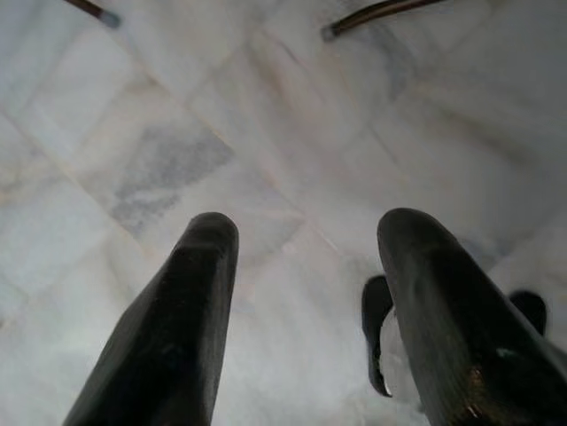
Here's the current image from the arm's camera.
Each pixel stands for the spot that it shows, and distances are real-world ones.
The straight-line distance between point column 76, row 327 and point column 376, row 156 is 634 mm.
The range from the camera to point column 376, row 156 is 640 mm.
In camera coordinates, point column 125, row 235 has a depth of 687 mm.
The estimated depth of point column 281, row 283 from the camera is 645 mm.
The depth of point column 76, row 327 is 689 mm.
In the real scene, point column 202, row 178 and point column 28, row 277 are separated by 388 mm, point to point.
